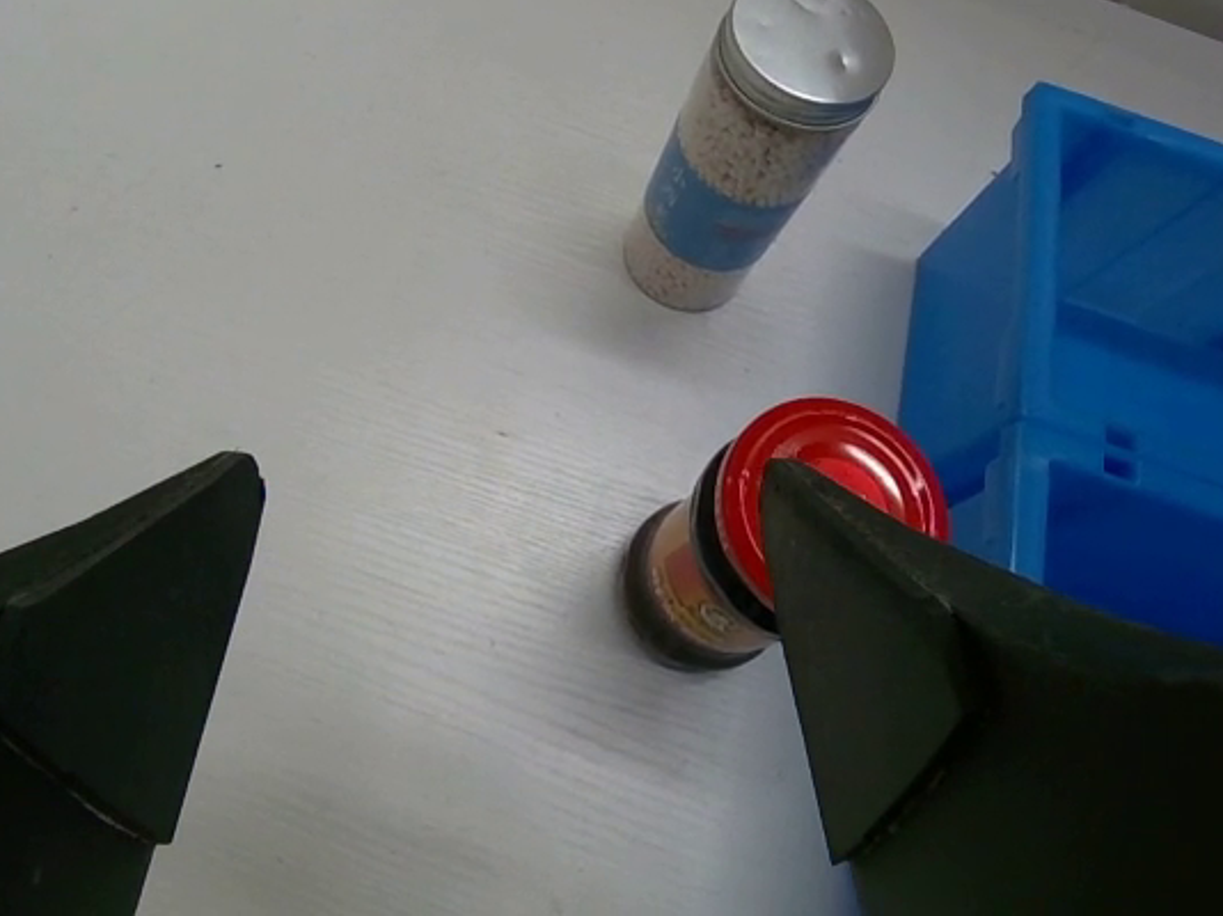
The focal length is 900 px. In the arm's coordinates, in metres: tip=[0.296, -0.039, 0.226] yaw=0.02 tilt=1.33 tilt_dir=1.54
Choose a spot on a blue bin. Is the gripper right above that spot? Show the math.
Blue bin: at (1095, 390)
Going straight down, the gripper lands at: (420, 654)
Gap right in the picture ≈ 0.318 m
Gap up in the picture ≈ 0.129 m
Picture right, in the arm's axes = (cos(yaw), sin(yaw)) = (cos(0.02), sin(0.02)) = (1.000, 0.020)
Picture up, in the arm's axes = (-sin(yaw), cos(yaw)) = (-0.020, 1.000)
Move = gap right × picture right + gap up × picture up = 0.318 × (1.000, 0.020) + 0.129 × (-0.020, 1.000) = (0.315, 0.135) m
Goal = tip + move = (0.296, -0.039) + (0.315, 0.135) = (0.611, 0.096) m
Distance to move = √(0.315² + 0.135²) = 0.343 m
Lined up (within 0.02 m)? 0.343 ≥ 0.02, so no
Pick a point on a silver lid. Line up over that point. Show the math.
Silver lid: at (807, 46)
Going straight down, the gripper lands at: (420, 654)
Gap right in the picture ≈ 0.105 m
Gap up in the picture ≈ 0.173 m
Picture right, in the arm's axes = (cos(yaw), sin(yaw)) = (cos(0.02), sin(0.02)) = (1.000, 0.020)
Picture up, in the arm's axes = (-sin(yaw), cos(yaw)) = (-0.020, 1.000)
Move = gap right × picture right + gap up × picture up = 0.105 × (1.000, 0.020) + 0.173 × (-0.020, 1.000) = (0.102, 0.175) m
Goal = tip + move = (0.296, -0.039) + (0.102, 0.175) = (0.398, 0.136) m
Distance to move = √(0.102² + 0.175²) = 0.203 m
Lined up already (within 0.02 m)? 0.203 ≥ 0.02, so no
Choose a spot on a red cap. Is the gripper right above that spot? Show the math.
Red cap: at (841, 440)
Going straight down, the gripper lands at: (420, 654)
Gap right in the picture ≈ 0.107 m
Gap up in the picture ≈ 0.042 m
Picture right, in the arm's axes = (cos(yaw), sin(yaw)) = (cos(0.02), sin(0.02)) = (1.000, 0.020)
Picture up, in the arm's axes = (-sin(yaw), cos(yaw)) = (-0.020, 1.000)
Move = gap right × picture right + gap up × picture up = 0.107 × (1.000, 0.020) + 0.042 × (-0.020, 1.000) = (0.106, 0.044) m
Goal = tip + move = (0.296, -0.039) + (0.106, 0.044) = (0.402, 0.005) m
Distance to move = √(0.106² + 0.044²) = 0.115 m
Lined up (within 0.02 m)? 0.115 ≥ 0.02, so no
